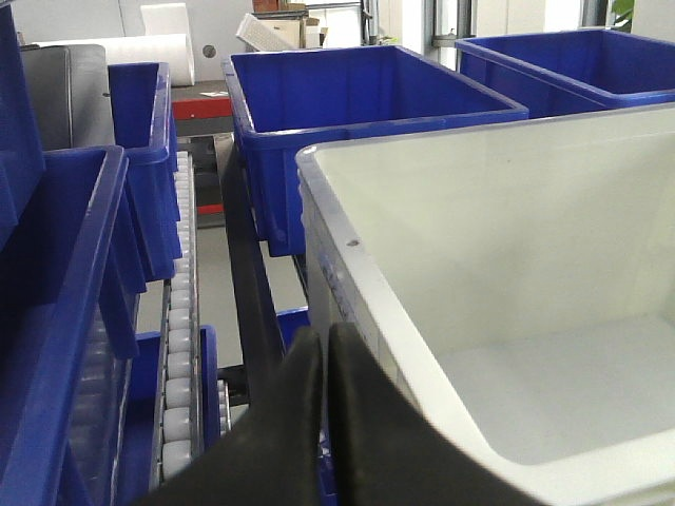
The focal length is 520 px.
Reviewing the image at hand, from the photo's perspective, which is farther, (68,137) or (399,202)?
(68,137)

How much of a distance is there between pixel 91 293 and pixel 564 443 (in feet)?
1.17

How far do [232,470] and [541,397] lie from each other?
1.423 feet

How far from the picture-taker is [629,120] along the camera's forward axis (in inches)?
16.80

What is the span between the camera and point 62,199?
490mm

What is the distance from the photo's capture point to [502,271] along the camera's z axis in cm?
46.7

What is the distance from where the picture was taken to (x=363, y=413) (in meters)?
0.08

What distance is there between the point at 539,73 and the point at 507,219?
0.39 m

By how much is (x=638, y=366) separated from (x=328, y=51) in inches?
29.54

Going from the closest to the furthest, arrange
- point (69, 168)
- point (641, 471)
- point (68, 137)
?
point (641, 471) → point (69, 168) → point (68, 137)

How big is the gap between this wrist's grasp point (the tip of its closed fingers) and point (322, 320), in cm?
25.4

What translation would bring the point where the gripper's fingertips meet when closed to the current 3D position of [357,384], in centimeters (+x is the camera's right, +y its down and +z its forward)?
(0.5, -0.3, -2.9)

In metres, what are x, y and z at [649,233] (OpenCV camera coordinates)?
(0.300, 0.003, 0.489)

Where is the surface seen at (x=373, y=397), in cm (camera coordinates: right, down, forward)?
(0.8, 2.8, 8.7)

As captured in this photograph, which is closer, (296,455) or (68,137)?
(296,455)

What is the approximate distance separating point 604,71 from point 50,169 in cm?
109.6

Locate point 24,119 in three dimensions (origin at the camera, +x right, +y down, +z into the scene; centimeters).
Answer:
(-24.5, -9.1, 43.2)

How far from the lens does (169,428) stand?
0.44 m

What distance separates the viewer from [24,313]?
0.52m

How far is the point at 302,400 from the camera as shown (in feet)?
0.28

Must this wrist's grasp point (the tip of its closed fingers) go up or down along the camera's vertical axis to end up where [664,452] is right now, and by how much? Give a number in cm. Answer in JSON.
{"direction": "down", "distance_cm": 3.6}

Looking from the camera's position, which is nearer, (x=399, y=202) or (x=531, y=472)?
(x=531, y=472)

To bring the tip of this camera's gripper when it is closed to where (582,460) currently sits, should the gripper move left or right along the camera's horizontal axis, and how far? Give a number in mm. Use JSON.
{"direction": "right", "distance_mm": 76}

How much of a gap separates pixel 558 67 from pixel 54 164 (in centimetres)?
102.6

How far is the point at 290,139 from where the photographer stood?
55.5 cm

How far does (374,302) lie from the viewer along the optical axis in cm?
22.0

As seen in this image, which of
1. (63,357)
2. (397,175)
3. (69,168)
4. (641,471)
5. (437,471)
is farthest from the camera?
(69,168)
